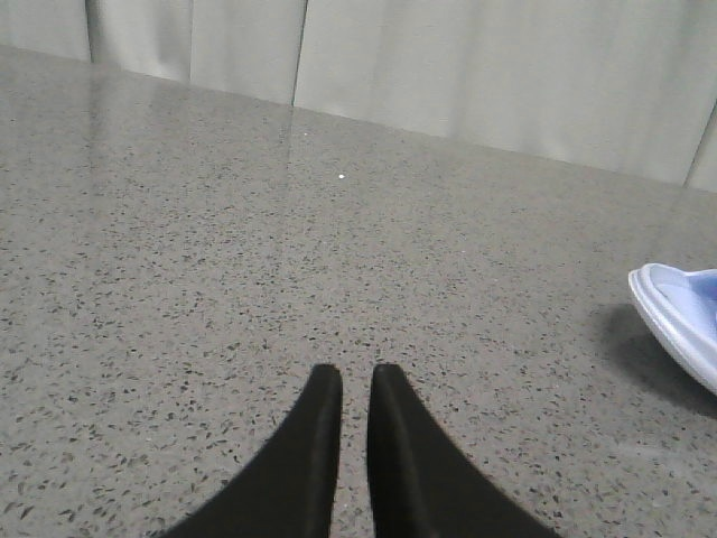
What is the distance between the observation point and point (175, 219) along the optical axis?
1.099ft

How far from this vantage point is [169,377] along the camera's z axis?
0.708 feet

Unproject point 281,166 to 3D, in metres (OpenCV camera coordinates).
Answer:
(-0.063, -0.065, 0.449)

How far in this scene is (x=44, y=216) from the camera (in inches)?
12.24

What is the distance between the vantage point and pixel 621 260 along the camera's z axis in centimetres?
39.4

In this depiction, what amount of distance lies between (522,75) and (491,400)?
445 millimetres

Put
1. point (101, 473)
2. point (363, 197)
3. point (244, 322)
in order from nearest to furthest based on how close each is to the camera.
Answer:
point (101, 473), point (244, 322), point (363, 197)

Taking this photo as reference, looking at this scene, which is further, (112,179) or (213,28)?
(213,28)

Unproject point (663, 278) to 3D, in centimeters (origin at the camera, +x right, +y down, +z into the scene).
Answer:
(15.2, 1.6, 27.9)

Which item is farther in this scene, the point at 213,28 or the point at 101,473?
the point at 213,28

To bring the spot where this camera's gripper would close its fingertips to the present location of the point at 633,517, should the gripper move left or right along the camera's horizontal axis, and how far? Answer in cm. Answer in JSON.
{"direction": "right", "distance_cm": 9.6}

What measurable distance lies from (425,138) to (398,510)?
555mm

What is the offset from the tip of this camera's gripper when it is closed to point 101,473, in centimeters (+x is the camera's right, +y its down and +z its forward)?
(-8.0, 3.8, 5.8)

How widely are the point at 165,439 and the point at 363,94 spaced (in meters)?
0.488

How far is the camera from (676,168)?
0.603 meters

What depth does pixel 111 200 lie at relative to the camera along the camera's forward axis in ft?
1.126

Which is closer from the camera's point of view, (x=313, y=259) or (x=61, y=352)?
(x=61, y=352)

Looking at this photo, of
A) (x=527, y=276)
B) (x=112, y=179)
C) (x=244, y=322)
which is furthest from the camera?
(x=112, y=179)

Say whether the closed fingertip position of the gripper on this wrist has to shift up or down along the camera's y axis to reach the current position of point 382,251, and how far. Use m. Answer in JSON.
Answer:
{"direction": "up", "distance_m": 0.030}

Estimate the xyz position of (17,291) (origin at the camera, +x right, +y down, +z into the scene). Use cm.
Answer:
(-15.2, 2.0, 24.7)

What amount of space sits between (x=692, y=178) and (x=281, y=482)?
0.659 m

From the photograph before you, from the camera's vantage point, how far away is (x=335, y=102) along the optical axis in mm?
620

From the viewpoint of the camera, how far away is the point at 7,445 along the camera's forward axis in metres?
0.177

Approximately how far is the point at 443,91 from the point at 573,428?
0.446 meters

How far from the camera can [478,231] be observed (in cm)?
39.8

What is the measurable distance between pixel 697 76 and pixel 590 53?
0.108m

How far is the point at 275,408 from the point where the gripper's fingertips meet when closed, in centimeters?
10.3
